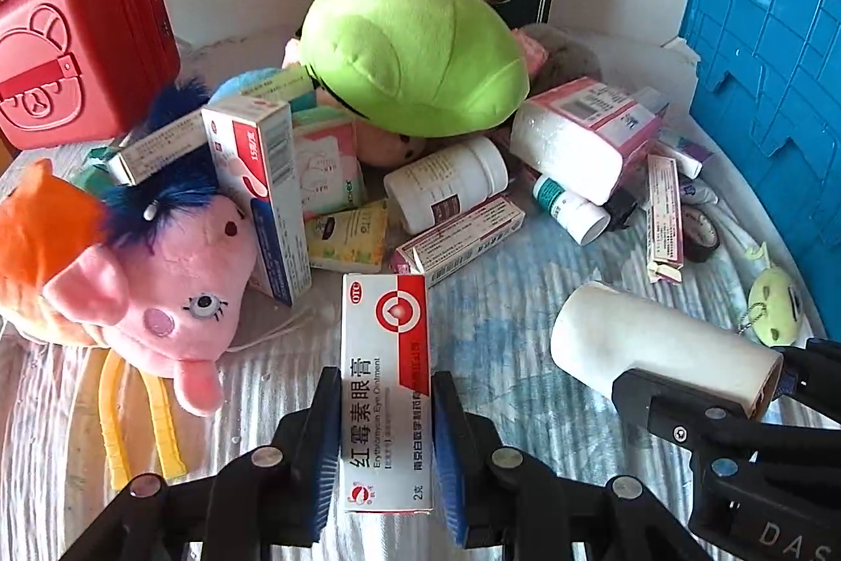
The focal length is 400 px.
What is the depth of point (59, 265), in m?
0.15
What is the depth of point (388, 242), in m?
0.28
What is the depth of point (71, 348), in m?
0.23
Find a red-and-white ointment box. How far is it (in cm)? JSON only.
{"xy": [386, 393], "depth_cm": 10.8}
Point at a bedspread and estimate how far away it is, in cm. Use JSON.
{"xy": [515, 334], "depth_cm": 24.0}
